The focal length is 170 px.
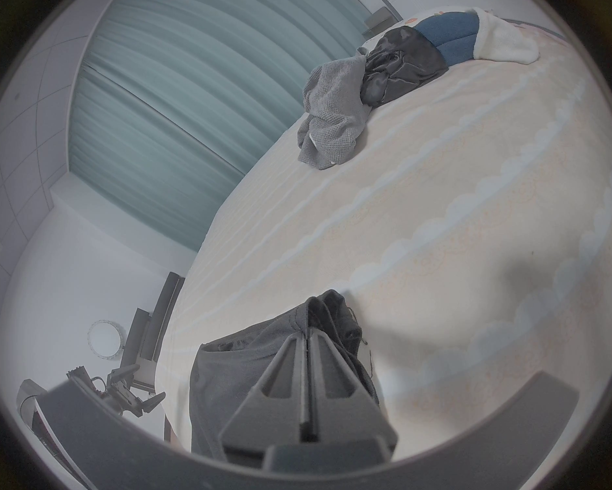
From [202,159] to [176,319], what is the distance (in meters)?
1.381

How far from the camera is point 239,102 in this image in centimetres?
100.1

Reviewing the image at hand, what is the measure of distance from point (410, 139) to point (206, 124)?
159.2cm

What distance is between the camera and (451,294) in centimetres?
7.5

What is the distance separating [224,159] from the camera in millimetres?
1334

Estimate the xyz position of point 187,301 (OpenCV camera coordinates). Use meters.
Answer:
(-0.479, 0.229, 0.573)

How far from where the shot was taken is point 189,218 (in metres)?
1.808

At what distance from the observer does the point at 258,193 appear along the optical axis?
20.28 inches

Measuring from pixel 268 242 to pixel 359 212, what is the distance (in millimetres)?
161

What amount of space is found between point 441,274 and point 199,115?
1.708 metres

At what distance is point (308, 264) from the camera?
0.174 meters

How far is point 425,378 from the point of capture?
6.3 cm

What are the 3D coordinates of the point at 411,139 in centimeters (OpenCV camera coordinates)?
(11.7, -11.6, 15.0)

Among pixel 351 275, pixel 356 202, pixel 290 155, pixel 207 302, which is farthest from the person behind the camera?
pixel 290 155

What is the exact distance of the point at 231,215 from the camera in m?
0.677

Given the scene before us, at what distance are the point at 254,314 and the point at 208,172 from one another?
1689 millimetres

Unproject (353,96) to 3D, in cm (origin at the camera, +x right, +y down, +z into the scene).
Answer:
(8.0, -24.5, 22.0)

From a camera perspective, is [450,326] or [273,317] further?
[273,317]

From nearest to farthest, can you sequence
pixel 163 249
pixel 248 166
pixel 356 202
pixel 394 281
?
pixel 394 281
pixel 356 202
pixel 248 166
pixel 163 249

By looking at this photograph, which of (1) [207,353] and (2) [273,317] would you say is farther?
(1) [207,353]

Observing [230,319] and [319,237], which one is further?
[230,319]

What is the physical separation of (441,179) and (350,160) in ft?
0.441

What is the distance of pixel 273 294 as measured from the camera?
0.190 m
